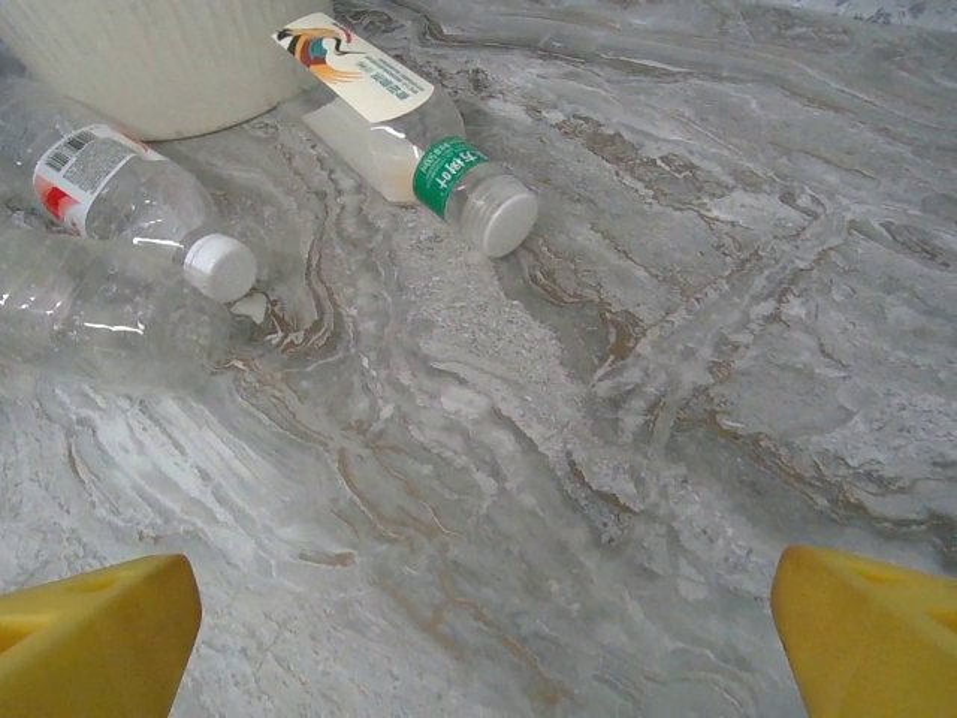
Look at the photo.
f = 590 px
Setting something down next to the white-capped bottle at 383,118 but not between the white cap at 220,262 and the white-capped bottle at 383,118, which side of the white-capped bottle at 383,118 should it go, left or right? right
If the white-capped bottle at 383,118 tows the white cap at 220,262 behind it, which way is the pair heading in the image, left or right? right
